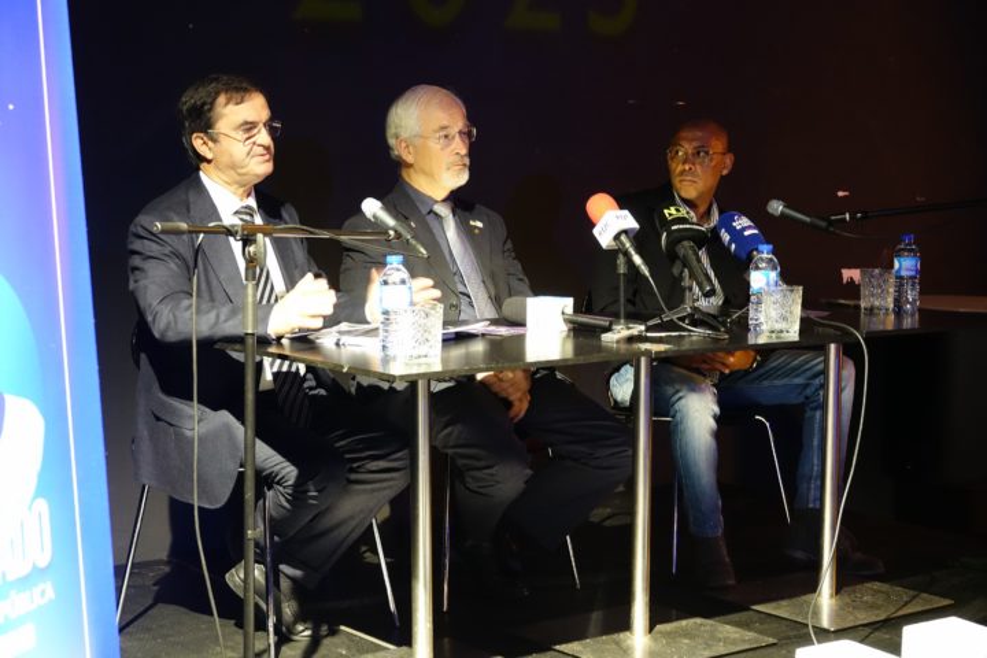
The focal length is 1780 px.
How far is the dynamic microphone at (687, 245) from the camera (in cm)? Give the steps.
Opposite edges: (659, 221), (716, 287)
Actual size parallel to the image plane ≈ 20.4 cm
Apparent size = sqrt((716 - 659)^2 + (287 - 221)^2) = 87 px
Depth = focal length * actual size / apparent size = 1780 * 20.4 / 87 = 417.4 cm
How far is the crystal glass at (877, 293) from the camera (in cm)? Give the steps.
Opposite edges: (879, 267), (879, 312)
Actual size parallel to the image plane ≈ 12.2 cm
Apparent size = 312 - 267 = 45 px
Depth = focal length * actual size / apparent size = 1780 * 12.2 / 45 = 482.6 cm
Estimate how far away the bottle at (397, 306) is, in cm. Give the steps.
Opposite edges: (395, 254), (395, 359)
Actual size parallel to the image plane ≈ 21.5 cm
Apparent size = 359 - 254 = 105 px
Depth = focal length * actual size / apparent size = 1780 * 21.5 / 105 = 364.5 cm
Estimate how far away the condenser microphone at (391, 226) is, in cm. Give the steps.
Opposite edges: (363, 200), (427, 257)
Actual size parallel to the image plane ≈ 18.8 cm
Apparent size = sqrt((427 - 363)^2 + (257 - 200)^2) = 86 px
Depth = focal length * actual size / apparent size = 1780 * 18.8 / 86 = 389.1 cm
